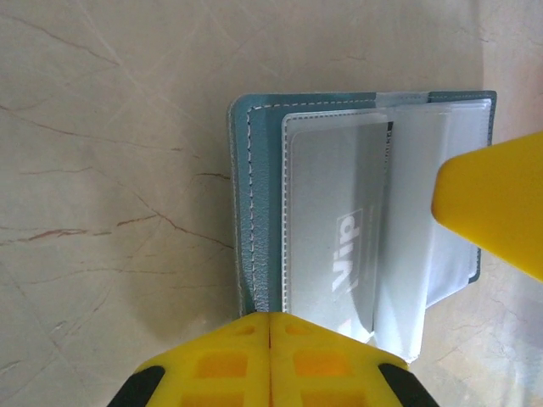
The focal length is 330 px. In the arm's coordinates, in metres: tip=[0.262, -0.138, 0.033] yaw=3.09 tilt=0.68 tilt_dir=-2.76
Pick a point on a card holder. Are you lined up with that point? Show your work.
Card holder: at (255, 170)
Where the gripper would land if lowered vertically: (238, 307)
Offset right in the picture ≈ -0.005 m, ignoring height (the point only appears right of the landing spot because of the viewpoint)
Offset up in the picture ≈ 0.045 m
Picture right, in the arm's axes = (cos(yaw), sin(yaw)) = (cos(3.09), sin(3.09)) = (-0.999, 0.052)
Picture up, in the arm's axes = (-sin(yaw), cos(yaw)) = (-0.052, -0.999)
Move = offset right × picture right + offset up × picture up = -0.005 × (-0.999, 0.052) + 0.045 × (-0.052, -0.999) = (0.003, -0.045) m
Target = tip + move = (0.262, -0.138) + (0.003, -0.045) = (0.265, -0.183) m
Distance to move = √(0.003² + (-0.045)²) = 0.045 m
Lined up (within 0.02 m)? 0.045 ≥ 0.02, so no
